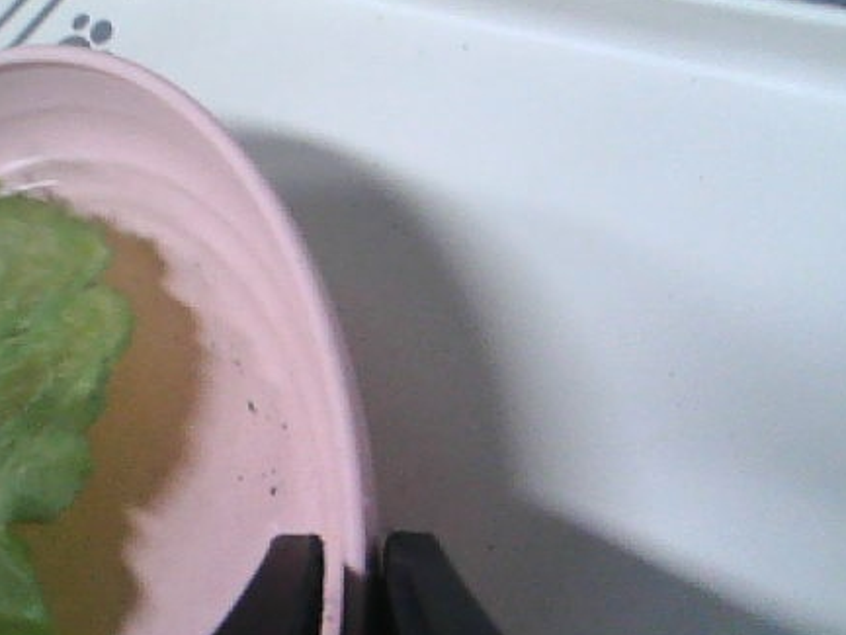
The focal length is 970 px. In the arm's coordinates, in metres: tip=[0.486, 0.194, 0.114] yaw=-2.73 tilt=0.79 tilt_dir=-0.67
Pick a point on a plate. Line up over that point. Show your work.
Plate: pixel (227, 442)
Spot straight below the gripper: (356, 608)
Error right in the image ~ -0.036 m
Error up in the image ~ 0.030 m
Image right, in the arm's axes = (cos(yaw), sin(yaw)) = (cos(-2.73), sin(-2.73)) = (-0.916, -0.400)
Image up, in the arm's axes = (-sin(yaw), cos(yaw)) = (0.400, -0.916)
Move = error right * image right + error up * image up = -0.036 * (-0.916, -0.400) + 0.030 * (0.400, -0.916) = (0.045, -0.013) m
Goal = tip + move = (0.486, 0.194) + (0.045, -0.013) = (0.531, 0.181) m
Distance to move = sqrt(0.045**2 + (-0.013)**2) = 0.047 m
Already lined up (within 0.02 m)? 0.047 >= 0.02, so no
